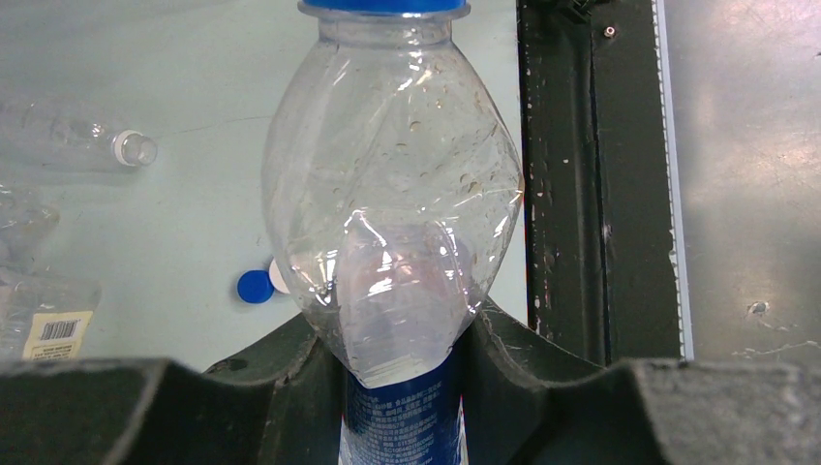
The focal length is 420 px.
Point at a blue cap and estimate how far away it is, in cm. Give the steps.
Position in the image: (255, 288)
Edge pixels: (237, 287), (273, 287)
Span in the image = 273 - 237 = 36 px
Actual span ~ 3.2 cm
Distance = focal length * actual span / span in the image = 420 * 3.2 / 36 = 37.3 cm
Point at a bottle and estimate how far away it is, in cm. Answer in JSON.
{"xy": [67, 136], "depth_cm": 34.7}
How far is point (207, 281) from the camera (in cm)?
38.1
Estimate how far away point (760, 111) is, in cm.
36.7
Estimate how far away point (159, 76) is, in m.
0.413
